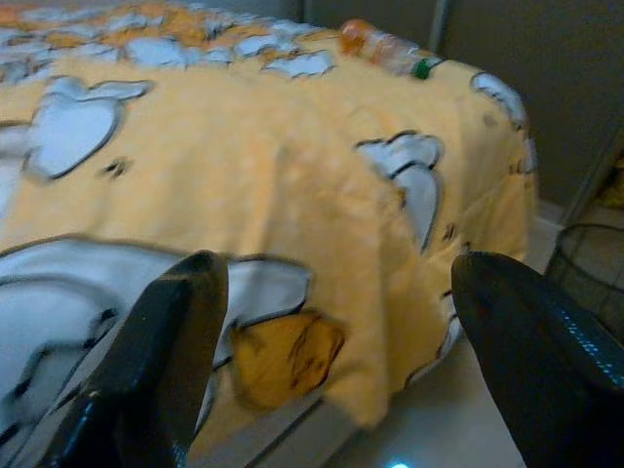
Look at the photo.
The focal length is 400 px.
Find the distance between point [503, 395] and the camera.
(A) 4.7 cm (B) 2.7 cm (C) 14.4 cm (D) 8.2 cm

(D)

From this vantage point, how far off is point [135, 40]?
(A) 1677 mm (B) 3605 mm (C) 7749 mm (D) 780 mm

(D)

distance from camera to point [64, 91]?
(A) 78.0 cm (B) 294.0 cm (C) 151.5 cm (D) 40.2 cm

(D)

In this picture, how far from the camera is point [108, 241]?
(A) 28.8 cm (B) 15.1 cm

(A)

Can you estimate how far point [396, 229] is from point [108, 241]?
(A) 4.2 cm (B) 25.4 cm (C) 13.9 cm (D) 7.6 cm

(B)

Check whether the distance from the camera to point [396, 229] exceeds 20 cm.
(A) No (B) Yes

(B)

